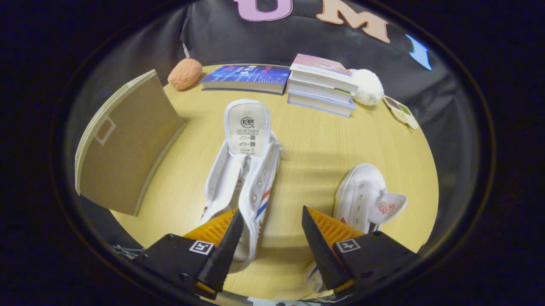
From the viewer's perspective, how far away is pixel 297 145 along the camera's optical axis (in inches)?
9.85

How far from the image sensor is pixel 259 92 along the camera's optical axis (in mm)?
338

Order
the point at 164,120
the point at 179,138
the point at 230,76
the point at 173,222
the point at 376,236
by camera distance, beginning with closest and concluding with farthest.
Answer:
the point at 376,236
the point at 173,222
the point at 164,120
the point at 179,138
the point at 230,76

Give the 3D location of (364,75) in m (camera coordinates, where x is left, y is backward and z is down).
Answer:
(-0.251, -0.268, -0.275)

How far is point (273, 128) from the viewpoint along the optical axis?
0.267 metres

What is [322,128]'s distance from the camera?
0.278 m

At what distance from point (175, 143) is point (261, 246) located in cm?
26.9

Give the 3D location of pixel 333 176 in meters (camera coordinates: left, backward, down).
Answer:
(-0.095, -0.221, 0.035)

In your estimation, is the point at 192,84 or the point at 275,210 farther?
the point at 192,84

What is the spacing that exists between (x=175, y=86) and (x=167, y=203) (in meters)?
0.427

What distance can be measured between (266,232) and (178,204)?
147 millimetres

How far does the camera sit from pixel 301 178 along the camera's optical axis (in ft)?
0.706

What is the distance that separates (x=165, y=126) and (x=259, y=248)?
0.998ft

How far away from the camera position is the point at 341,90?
26.8 cm

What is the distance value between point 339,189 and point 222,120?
272mm

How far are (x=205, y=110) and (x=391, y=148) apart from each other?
47.6cm

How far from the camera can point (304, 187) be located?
207 millimetres

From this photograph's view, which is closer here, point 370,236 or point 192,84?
point 370,236

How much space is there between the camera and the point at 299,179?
0.214 metres

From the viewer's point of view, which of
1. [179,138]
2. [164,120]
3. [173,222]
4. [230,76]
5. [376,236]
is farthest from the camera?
[230,76]

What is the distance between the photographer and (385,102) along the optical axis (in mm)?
389

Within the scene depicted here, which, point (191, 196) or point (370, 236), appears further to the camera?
point (191, 196)

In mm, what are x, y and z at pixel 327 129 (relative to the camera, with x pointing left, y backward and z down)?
(-108, -278, -70)
